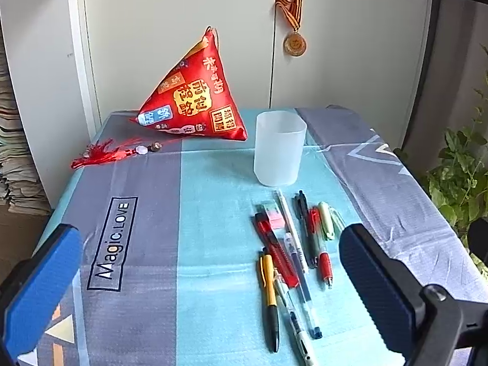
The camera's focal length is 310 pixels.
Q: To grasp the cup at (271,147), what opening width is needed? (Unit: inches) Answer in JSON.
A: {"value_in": 2.7}
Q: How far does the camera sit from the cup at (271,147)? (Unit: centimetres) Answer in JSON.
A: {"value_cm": 43.6}
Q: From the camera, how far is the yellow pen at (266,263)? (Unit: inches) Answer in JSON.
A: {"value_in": 13.0}
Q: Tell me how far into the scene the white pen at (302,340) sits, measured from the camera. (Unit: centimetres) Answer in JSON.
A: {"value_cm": 24.1}
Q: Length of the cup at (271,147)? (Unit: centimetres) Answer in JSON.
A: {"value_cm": 11.6}
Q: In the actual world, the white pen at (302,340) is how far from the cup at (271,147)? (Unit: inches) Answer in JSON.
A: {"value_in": 10.5}
